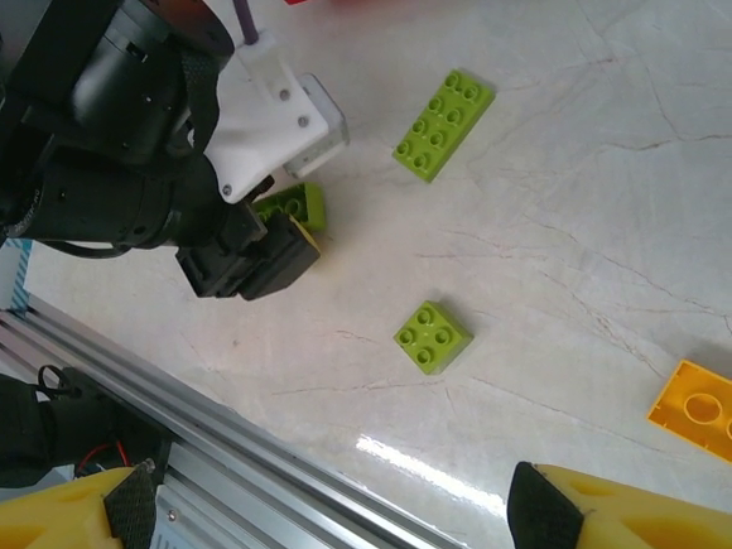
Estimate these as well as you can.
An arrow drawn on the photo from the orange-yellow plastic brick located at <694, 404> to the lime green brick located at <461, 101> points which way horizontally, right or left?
left

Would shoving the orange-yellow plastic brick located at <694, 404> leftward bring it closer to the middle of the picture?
yes

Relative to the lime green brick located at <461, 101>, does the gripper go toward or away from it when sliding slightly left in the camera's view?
away from

